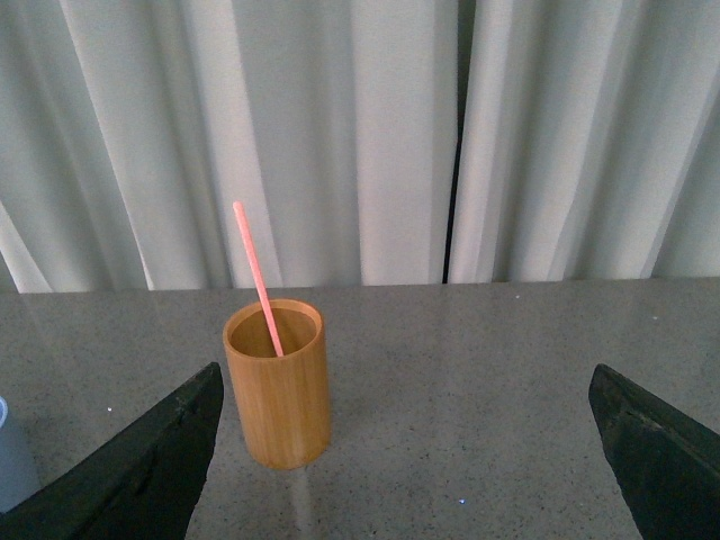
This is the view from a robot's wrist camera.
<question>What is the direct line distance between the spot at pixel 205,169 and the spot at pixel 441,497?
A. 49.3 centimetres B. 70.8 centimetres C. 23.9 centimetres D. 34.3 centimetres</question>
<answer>A. 49.3 centimetres</answer>
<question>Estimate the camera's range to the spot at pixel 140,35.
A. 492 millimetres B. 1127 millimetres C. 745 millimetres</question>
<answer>A. 492 millimetres</answer>
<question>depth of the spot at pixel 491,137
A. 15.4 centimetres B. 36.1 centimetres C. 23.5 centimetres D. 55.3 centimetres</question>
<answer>D. 55.3 centimetres</answer>
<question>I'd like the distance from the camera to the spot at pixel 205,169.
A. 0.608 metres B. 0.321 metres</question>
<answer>A. 0.608 metres</answer>
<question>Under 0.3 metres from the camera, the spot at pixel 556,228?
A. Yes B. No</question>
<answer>B. No</answer>
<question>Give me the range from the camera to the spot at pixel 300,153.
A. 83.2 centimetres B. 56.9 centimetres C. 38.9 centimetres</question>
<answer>B. 56.9 centimetres</answer>
